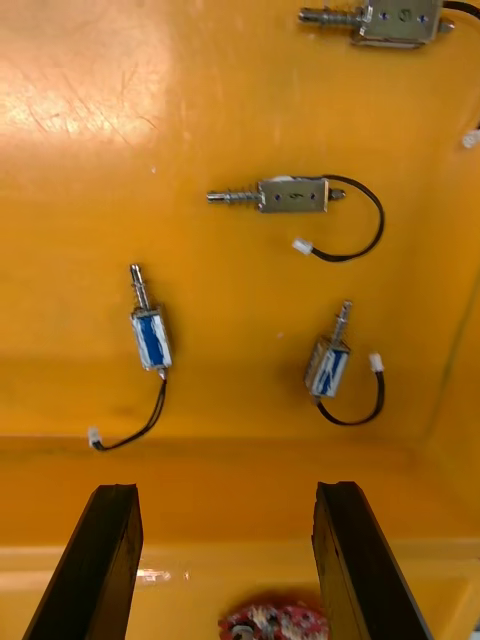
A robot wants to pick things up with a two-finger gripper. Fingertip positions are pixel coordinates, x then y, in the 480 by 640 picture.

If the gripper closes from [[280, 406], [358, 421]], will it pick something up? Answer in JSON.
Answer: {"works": false, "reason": "slips"}

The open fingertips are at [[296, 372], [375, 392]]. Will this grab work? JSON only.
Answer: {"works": true}

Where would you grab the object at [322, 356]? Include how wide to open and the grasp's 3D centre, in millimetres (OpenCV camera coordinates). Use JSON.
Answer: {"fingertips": [[296, 354], [391, 372]], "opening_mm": 58, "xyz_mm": [63, 29, 215]}

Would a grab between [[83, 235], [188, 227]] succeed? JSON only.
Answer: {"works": false, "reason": "misses"}

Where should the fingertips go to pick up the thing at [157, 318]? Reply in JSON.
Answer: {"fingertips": [[111, 321], [185, 307]]}

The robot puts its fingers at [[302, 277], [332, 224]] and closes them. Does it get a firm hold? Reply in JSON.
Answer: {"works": true}

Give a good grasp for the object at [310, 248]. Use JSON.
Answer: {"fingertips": [[293, 267], [327, 230]]}

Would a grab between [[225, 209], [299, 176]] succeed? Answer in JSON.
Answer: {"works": false, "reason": "too_narrow"}

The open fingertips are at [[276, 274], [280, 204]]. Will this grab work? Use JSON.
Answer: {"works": false, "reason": "finger_hits_object"}

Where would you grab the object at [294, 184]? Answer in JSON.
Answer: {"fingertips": [[261, 233], [263, 149]]}

